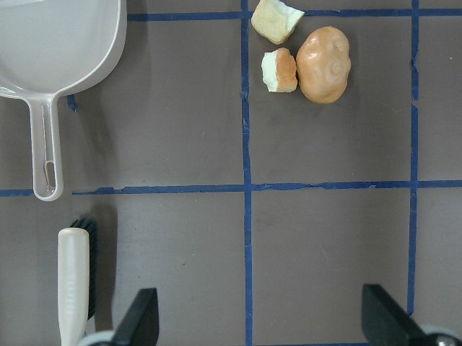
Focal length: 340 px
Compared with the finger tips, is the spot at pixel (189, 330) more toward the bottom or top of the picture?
bottom
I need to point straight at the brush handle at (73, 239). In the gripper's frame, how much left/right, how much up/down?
21.5 centimetres to the left; 5.6 centimetres down
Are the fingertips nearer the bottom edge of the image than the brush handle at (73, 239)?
yes
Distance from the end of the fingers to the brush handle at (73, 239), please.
34.3 centimetres
